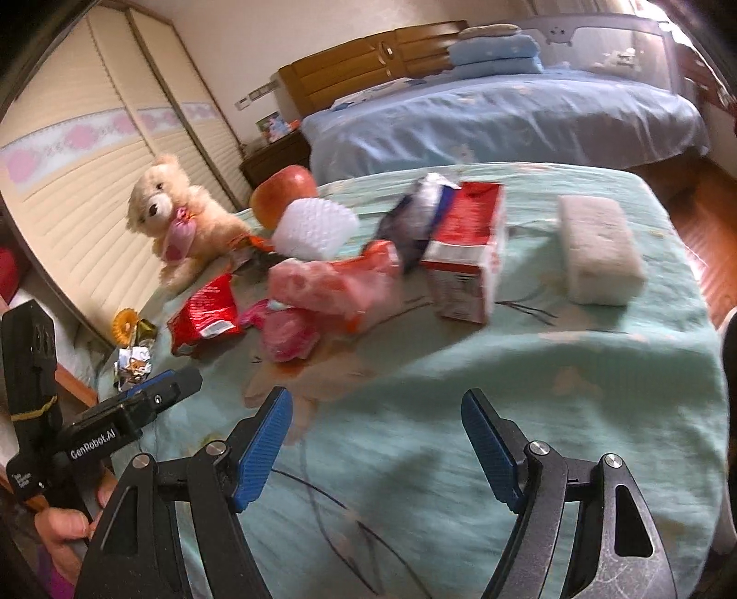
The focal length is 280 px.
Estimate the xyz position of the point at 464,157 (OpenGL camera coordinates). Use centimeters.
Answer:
(15.5, 27.1, -41.4)

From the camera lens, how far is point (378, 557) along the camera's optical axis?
3.65 inches

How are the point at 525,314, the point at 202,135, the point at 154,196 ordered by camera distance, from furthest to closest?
the point at 202,135, the point at 154,196, the point at 525,314

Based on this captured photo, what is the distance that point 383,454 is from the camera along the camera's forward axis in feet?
0.42

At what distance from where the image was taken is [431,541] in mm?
91

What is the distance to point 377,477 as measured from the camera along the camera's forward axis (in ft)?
0.40

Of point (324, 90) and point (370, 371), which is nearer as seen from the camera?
point (370, 371)

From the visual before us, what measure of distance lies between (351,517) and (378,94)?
2118 millimetres

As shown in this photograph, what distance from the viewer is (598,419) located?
0.09 metres

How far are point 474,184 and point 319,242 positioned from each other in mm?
138

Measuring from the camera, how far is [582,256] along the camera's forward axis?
4.83 inches

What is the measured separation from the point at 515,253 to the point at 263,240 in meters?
0.25

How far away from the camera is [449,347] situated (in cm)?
15.2

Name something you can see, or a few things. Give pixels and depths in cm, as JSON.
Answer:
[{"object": "teal-clothed tabletop", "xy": [576, 392], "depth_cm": 10.7}, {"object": "red carton", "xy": [470, 251], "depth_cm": 13.5}, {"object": "pink plastic bag", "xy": [332, 284], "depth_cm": 16.9}]

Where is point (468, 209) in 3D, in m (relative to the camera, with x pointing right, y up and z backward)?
(0.058, 0.065, -0.158)

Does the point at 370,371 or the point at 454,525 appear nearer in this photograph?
the point at 454,525

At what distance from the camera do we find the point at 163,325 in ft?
1.11

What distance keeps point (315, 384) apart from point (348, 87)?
239.3cm
